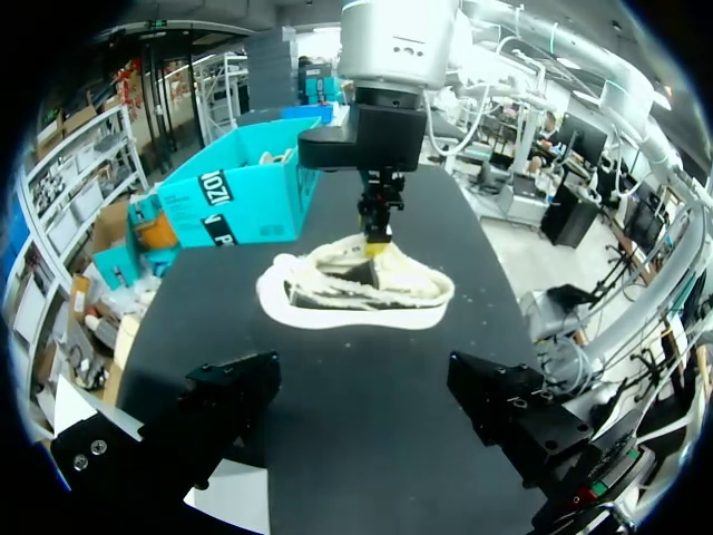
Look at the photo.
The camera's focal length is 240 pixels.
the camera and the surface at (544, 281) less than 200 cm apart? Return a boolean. true
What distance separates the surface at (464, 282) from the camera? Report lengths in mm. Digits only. 372
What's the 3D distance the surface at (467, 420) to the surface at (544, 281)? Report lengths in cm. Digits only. 162.8
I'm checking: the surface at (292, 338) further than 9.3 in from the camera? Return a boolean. true
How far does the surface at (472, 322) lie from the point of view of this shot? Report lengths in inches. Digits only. 12.6
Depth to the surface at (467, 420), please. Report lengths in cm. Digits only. 22.6
